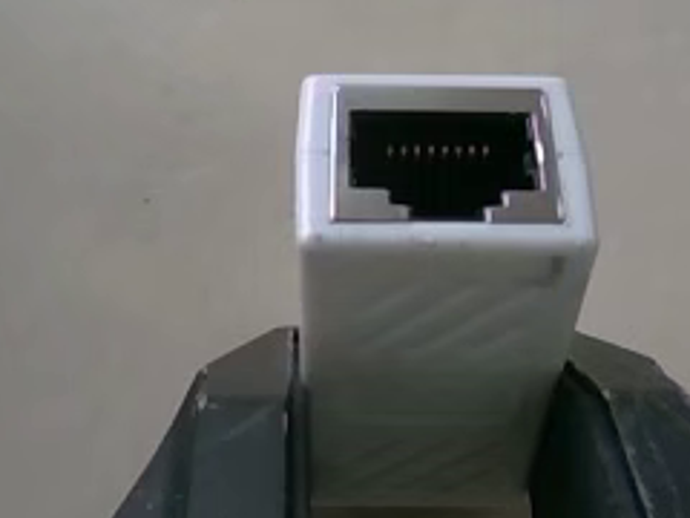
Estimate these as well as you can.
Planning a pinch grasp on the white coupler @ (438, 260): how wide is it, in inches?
0.8 inches

